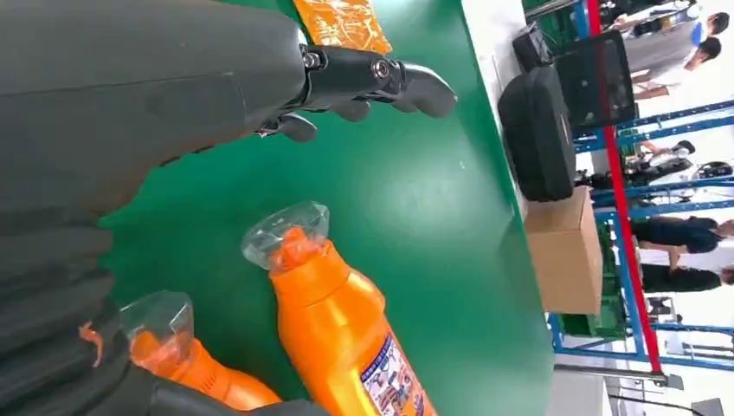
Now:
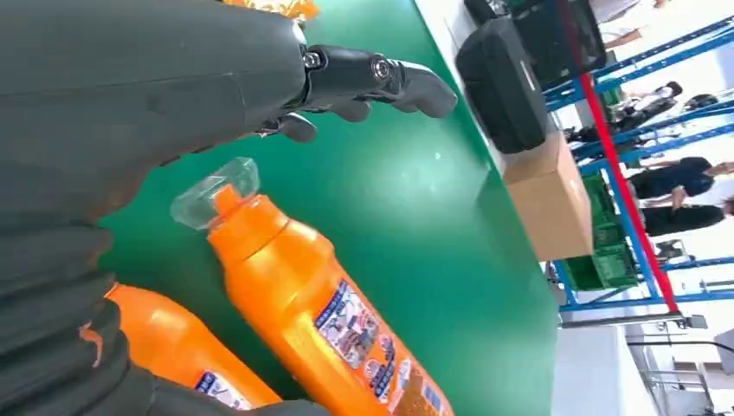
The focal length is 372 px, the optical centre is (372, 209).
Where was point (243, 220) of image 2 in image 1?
[310, 267]
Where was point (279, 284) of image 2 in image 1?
[334, 336]
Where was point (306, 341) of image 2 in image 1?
[351, 394]
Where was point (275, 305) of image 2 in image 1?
[328, 356]
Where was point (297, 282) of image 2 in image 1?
[352, 337]
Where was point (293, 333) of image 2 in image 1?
[340, 386]
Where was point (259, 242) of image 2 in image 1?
[322, 291]
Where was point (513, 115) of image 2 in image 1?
[545, 166]
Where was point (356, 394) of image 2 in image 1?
out of view
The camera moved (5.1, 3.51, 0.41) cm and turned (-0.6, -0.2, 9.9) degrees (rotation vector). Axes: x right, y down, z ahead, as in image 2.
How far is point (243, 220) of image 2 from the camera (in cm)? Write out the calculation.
Match in image 1: (310, 267)
Lens distortion: small
Corrected for the turn = (310, 267) rotated by (0.6, 0.2, -9.9) degrees = (322, 273)
Shift in x = 322 - 243 = 79 px
Pixels from centre = 322 - 372 = -50 px
Depth = (focal length * move right - pixels from centre * move ahead) / shift = (372 * 5.1 - (-50) * 0.41) / 79 = (1897.2 - (-20.5)) / 79 = 1917.7 / 79 = 24.3 cm
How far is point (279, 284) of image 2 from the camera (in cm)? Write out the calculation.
Match in image 1: (334, 336)
Lens distortion: small
Corrected for the turn = (334, 336) rotated by (0.6, 0.2, -9.9) degrees = (357, 336)
Shift in x = 357 - 279 = 78 px
Pixels from centre = 357 - 372 = -15 px
Depth = (focal length * move right - pixels from centre * move ahead) / shift = (372 * 5.1 - (-15) * 0.41) / 78 = (1897.2 - (-6.15)) / 78 = 1903.35 / 78 = 24.4 cm
